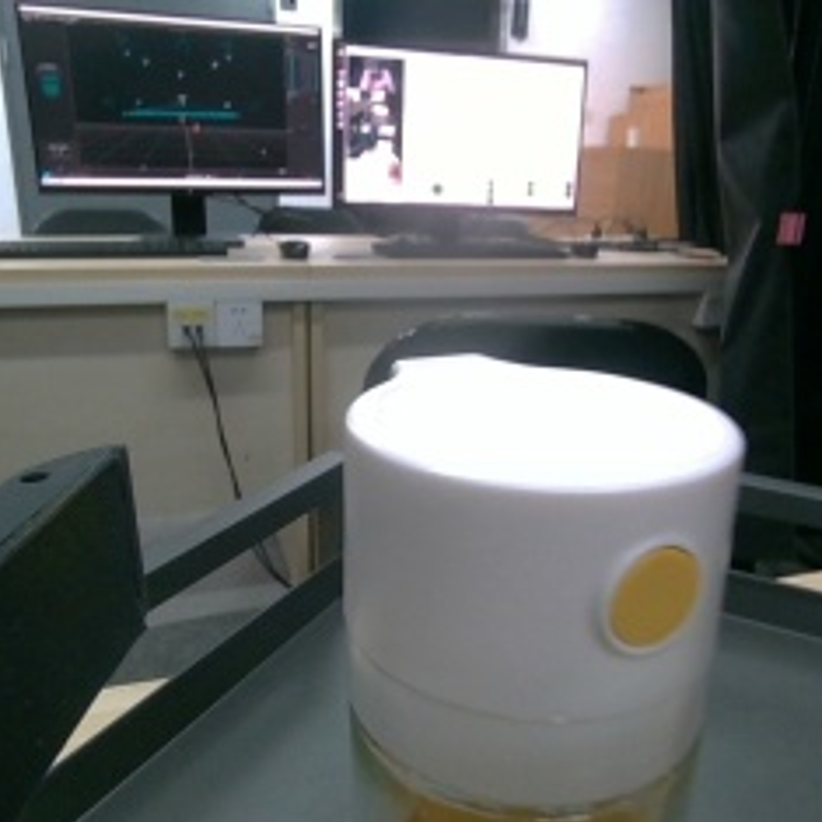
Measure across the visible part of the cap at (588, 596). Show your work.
Physical size: about 6.0 cm
Endpoints: (344, 596), (722, 596)
Size in the image = 722 - 344 = 378 px
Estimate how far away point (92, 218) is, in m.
1.904
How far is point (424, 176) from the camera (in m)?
1.762
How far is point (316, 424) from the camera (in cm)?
154.5
